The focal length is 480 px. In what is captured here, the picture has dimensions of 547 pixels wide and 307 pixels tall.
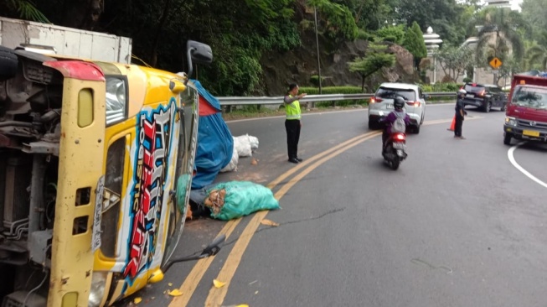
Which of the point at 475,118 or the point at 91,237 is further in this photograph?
the point at 475,118

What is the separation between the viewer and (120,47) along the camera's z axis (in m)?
5.45

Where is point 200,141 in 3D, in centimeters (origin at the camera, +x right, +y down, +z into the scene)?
(-121, -20, 803)

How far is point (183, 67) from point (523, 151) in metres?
13.0

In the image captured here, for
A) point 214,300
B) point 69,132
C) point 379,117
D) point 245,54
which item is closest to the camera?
point 69,132

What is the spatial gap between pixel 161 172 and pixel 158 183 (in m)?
0.09

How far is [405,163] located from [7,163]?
9372 mm

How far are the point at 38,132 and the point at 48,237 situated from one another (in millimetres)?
690

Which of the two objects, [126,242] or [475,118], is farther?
[475,118]

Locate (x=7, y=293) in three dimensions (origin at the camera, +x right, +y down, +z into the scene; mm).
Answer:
(-1979, 1042, 3586)

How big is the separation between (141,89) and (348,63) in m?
33.0

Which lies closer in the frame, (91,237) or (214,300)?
(91,237)

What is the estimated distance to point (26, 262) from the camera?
127 inches

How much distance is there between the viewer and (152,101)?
3.54 metres

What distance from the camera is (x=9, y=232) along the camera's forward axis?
3.20m

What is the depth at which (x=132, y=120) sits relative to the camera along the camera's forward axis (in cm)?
328

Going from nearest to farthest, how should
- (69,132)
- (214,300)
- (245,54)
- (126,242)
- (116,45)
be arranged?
(69,132) < (126,242) < (214,300) < (116,45) < (245,54)

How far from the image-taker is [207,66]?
2000 centimetres

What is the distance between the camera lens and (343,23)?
2642 cm

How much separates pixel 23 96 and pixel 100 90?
2.22ft

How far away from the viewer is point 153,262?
12.8 ft

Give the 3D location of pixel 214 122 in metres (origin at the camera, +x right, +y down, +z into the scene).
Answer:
(-0.98, -0.51, 8.09)

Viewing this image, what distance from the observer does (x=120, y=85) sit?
3.28 meters
